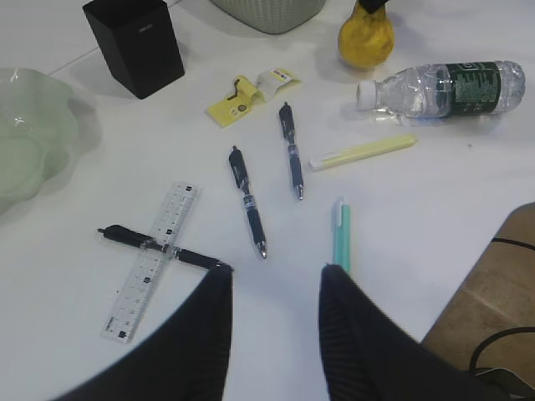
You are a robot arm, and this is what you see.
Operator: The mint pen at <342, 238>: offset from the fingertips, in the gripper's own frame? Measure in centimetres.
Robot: You'd move 6.7 centimeters to the right, 11.5 centimeters down and 24.9 centimeters forward.
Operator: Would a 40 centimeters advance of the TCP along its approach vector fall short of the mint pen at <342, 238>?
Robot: No
